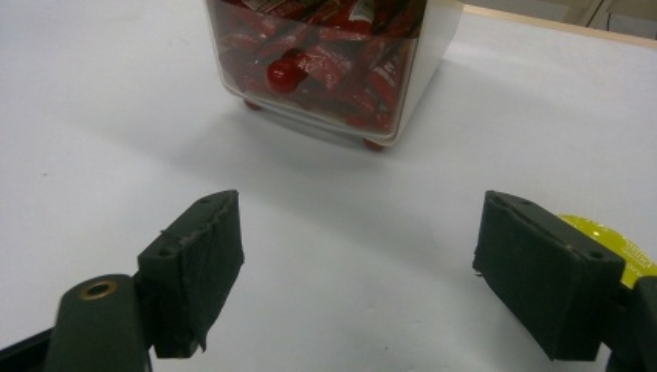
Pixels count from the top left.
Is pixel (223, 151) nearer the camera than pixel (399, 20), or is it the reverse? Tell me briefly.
It's pixel (399, 20).

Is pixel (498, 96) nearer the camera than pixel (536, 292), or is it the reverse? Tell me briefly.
It's pixel (536, 292).

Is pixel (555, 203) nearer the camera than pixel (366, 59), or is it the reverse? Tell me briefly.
It's pixel (366, 59).

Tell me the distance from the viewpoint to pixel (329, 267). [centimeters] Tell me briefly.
Around 16.4 centimeters.

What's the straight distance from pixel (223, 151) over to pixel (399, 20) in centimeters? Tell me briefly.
Somewhere around 12.9 centimeters.

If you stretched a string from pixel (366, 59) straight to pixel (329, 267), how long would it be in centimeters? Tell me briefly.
About 10.2 centimeters, straight-line.

